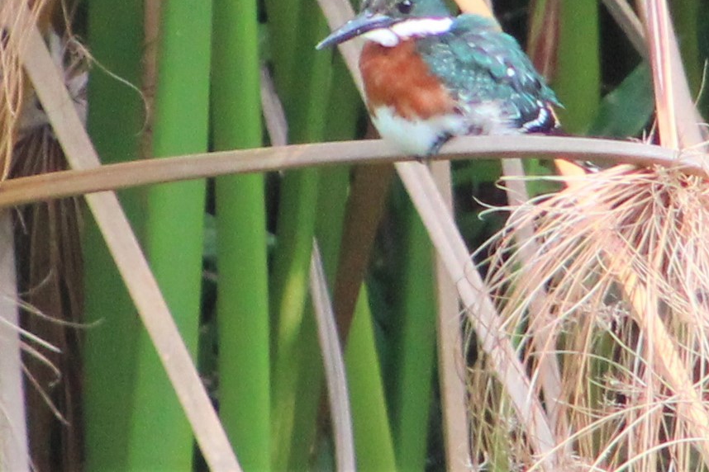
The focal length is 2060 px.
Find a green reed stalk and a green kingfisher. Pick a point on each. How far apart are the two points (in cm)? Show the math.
Green reed stalk: at (181, 68), depth ≈ 96.5 cm
Green kingfisher: at (440, 68), depth ≈ 119.2 cm
Offset across the image ≈ 11.9 cm
Depth offset = 119.2 − 96.5 = 22.7 cm
Total distance = √(offset across the image² + depth offset²) = √(11.9² + 22.7²) = 25.6 cm
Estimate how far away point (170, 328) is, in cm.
96.7
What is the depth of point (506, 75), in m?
1.17
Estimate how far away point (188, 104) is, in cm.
96.8
